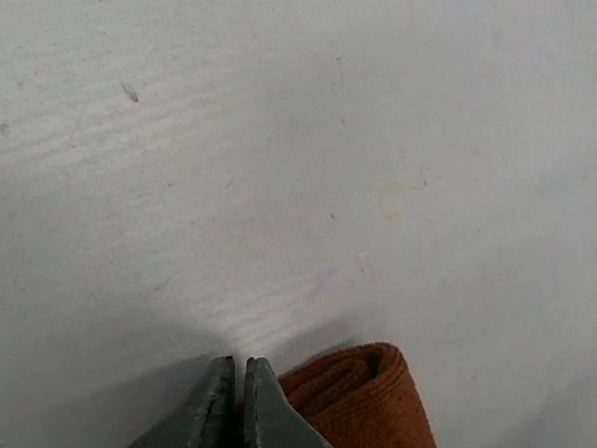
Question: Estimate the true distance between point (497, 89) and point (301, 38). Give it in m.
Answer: 0.074 m

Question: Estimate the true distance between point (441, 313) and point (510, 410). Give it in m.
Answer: 0.051 m

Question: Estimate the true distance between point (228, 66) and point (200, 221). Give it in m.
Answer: 0.041 m

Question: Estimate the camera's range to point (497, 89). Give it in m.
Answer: 0.196 m

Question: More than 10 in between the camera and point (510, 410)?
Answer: no

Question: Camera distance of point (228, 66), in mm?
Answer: 151 mm

